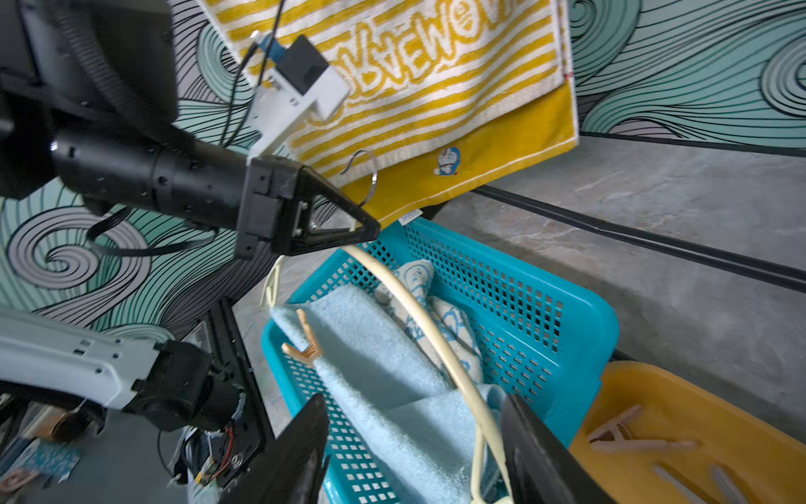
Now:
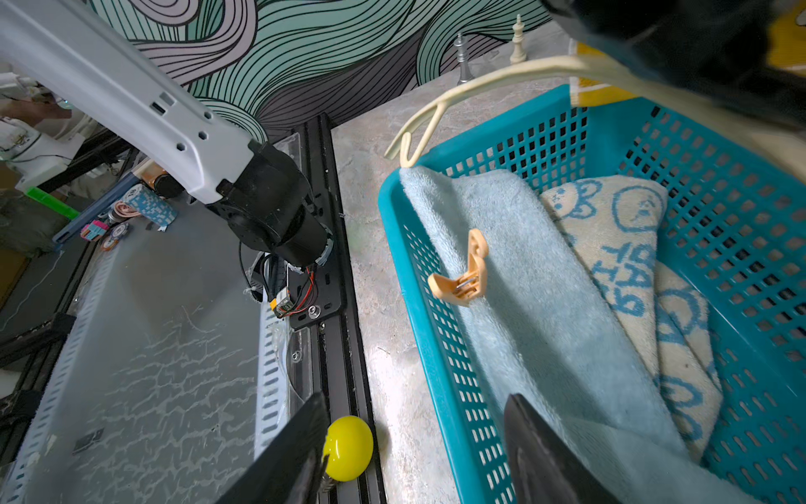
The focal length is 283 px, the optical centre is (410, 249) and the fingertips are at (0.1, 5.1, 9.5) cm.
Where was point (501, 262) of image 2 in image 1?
[345, 340]
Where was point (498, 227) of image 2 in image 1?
[344, 320]
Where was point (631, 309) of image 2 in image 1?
[420, 334]
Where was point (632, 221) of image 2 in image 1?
[411, 286]
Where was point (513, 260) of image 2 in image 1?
[351, 336]
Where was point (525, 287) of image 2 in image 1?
[358, 349]
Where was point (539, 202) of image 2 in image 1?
[368, 295]
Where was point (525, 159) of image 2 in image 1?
[356, 274]
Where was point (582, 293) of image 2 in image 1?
[391, 339]
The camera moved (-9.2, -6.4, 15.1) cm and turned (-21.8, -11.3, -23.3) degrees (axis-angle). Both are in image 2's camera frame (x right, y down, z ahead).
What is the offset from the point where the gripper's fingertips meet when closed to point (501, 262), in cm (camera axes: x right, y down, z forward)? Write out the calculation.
Same point in image 1: (345, 340)
Lens distortion: small
Without the rotation = (345, 340) rotated by (21.8, 11.3, 23.3) degrees = (395, 211)
Disparity in x = 395 - 501 = -106 px
Pixels from centre = 395 - 410 = -15 px
Depth = (focal length * move right - pixels from centre * move ahead) / disparity = (283 * (-9.2) - (-15) * 15.1) / (-106) = (-2603.6 - (-226.5)) / (-106) = -2377.1 / (-106) = 22.4 cm
Right of the camera = (x - centre x) * depth / focal length = (501 - 410) * 22.4 / 283 = 7.2 cm
Down from the camera = (y - centre y) * depth / focal length = (262 - 249) * 22.4 / 283 = 1.0 cm
Offset = (right, down, depth) - fingertips = (7.2, 1.0, 22.4) - (0.1, 5.1, 9.5) = (7.1, -4.1, 12.9) cm
Would the fingertips close on that exact spot? no
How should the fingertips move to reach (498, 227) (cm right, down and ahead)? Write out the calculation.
Same point in image 1: (344, 320)
Lens distortion: small
Without the rotation = (344, 320) rotated by (21.8, 11.3, 23.3) degrees = (400, 193)
Disparity in x = 400 - 498 = -98 px
Pixels from centre = 400 - 410 = -10 px
Depth = (focal length * move right - pixels from centre * move ahead) / disparity = (283 * (-9.2) - (-10) * 15.1) / (-98) = (-2603.6 - (-151)) / (-98) = -2452.6 / (-98) = 25.0 cm
Right of the camera = (x - centre x) * depth / focal length = (498 - 410) * 25.0 / 283 = 7.8 cm
Down from the camera = (y - centre y) * depth / focal length = (227 - 249) * 25.0 / 283 = -1.9 cm
Offset = (right, down, depth) - fingertips = (7.8, -1.9, 25.0) - (0.1, 5.1, 9.5) = (7.7, -7.0, 15.5) cm
Would the fingertips close on that exact spot? no
